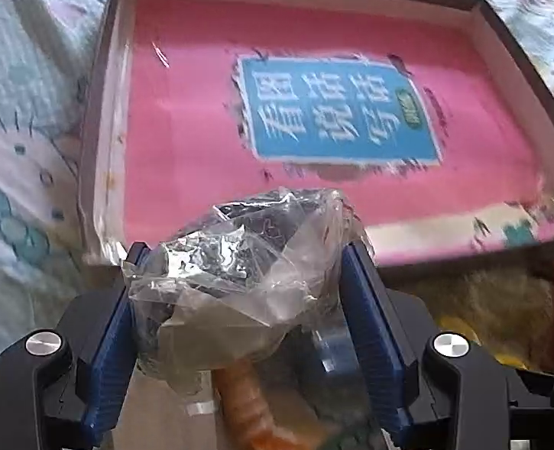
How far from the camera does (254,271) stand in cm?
11.1

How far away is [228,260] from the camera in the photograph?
11.1 cm

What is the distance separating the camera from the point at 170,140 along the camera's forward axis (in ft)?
0.80

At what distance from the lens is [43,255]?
0.20 metres

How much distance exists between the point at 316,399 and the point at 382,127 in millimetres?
168

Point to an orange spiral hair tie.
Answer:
(261, 419)

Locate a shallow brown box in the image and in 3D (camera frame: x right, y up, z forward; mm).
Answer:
[102,82], at (-90, 72, 222)

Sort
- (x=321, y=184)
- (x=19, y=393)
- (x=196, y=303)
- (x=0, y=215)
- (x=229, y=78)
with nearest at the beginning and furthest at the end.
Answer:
(x=19, y=393)
(x=196, y=303)
(x=0, y=215)
(x=321, y=184)
(x=229, y=78)

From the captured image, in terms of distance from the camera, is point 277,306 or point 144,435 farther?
point 144,435

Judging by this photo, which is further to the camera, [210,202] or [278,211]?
[210,202]

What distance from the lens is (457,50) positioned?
353mm

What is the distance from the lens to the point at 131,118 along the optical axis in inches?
9.63

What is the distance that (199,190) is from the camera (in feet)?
0.76

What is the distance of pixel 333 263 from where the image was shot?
0.381ft

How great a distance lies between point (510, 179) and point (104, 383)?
0.953 feet

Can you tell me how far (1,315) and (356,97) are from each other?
236 millimetres

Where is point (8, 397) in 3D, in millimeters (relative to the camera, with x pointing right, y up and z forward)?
(-42, -30, 64)

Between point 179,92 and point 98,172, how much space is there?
0.267 feet

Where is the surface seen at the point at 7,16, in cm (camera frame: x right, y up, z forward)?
(-18.3, 13.5, 25.8)
